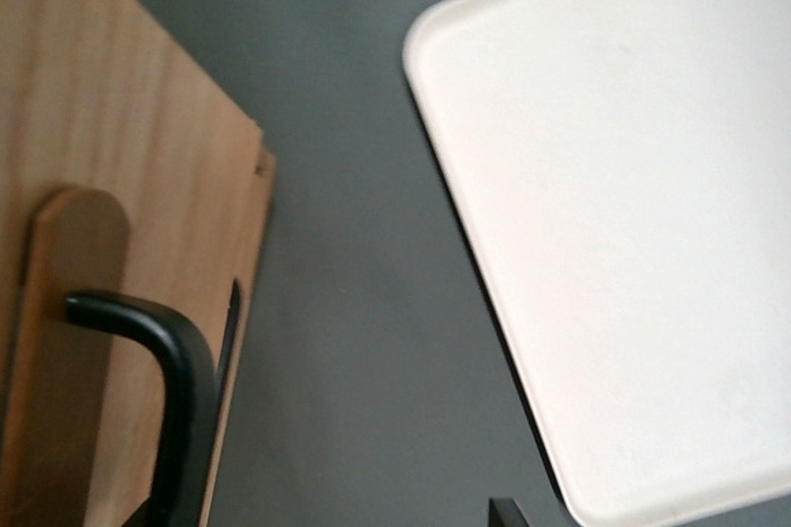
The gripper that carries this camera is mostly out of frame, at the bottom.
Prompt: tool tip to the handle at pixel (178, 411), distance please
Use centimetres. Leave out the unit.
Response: 6.5

